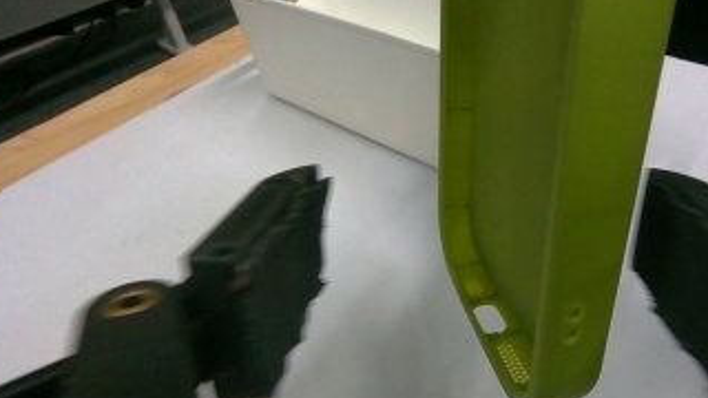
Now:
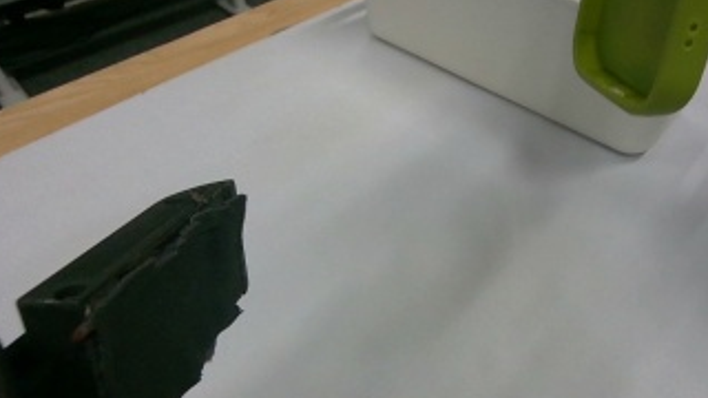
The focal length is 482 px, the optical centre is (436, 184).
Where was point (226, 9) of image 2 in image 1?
[168, 50]
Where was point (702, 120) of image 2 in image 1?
hidden
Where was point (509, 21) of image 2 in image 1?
[399, 78]
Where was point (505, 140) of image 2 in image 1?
[412, 209]
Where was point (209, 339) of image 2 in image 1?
on the gripper
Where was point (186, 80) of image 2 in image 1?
[54, 171]
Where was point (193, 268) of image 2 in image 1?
on the gripper
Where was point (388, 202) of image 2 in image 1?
hidden
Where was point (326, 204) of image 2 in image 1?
hidden
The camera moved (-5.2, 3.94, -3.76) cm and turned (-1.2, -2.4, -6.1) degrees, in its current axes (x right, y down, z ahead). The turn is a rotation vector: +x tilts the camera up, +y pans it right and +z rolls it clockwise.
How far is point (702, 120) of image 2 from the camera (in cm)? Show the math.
Match in image 1: hidden, so can't triangulate
Depth by eye ≈ 35.7 cm
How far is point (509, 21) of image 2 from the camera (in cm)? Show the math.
Match in image 1: (399, 78)
Lens distortion: small
Corrected for the turn = (399, 78) rotated by (1.2, 2.4, 6.1) degrees = (431, 65)
Disparity in x = 431 − 509 = -78 px
Pixels from centre = 431 − 436 = -5 px
Depth = (focal length × move right − pixels from centre × move ahead) ÷ disparity = (482 × (-5.2) − (-5) × (-3.76)) ÷ (-78) = (-2506.4 − 18.8) ÷ (-78) = -2525.2 ÷ (-78) = 32.4 cm
